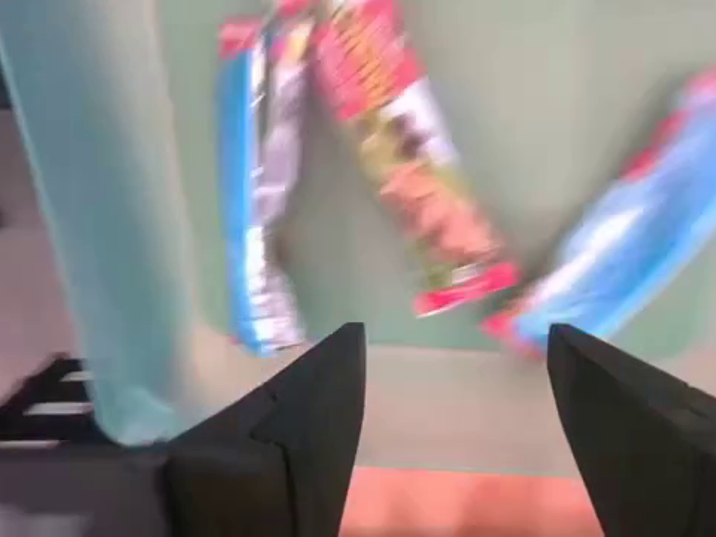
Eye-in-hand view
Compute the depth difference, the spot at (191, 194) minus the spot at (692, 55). 4.8 centimetres
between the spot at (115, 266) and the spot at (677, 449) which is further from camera the spot at (115, 266)
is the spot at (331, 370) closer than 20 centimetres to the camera yes
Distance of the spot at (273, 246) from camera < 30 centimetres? yes
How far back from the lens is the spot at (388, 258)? 20.7 centimetres
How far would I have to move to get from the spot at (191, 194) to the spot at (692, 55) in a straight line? 20.0 centimetres
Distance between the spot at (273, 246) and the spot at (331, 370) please 13.5 centimetres
